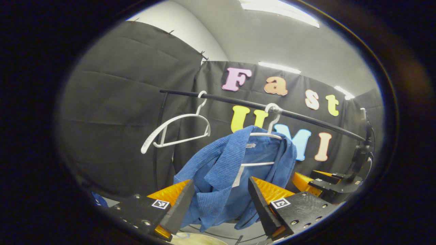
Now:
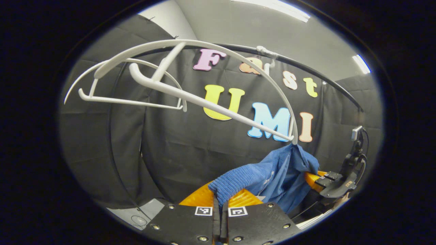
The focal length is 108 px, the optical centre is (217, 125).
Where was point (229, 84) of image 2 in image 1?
[254, 105]
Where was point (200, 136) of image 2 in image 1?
hidden
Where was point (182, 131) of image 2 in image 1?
hidden
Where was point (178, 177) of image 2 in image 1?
hidden
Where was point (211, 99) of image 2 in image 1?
[237, 119]
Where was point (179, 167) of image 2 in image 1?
hidden
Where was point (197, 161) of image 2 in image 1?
hidden
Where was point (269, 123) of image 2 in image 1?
hidden
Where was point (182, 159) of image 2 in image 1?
hidden
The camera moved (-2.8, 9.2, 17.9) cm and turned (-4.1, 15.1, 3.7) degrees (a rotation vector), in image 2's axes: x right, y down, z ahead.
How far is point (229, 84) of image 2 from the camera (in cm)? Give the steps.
Same point in image 1: (254, 105)
Lens distortion: too large to triangulate
Estimated depth ~ 72.0 cm
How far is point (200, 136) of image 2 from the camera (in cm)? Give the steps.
Same point in image 1: hidden, so can't triangulate
Estimated depth ~ 66.4 cm
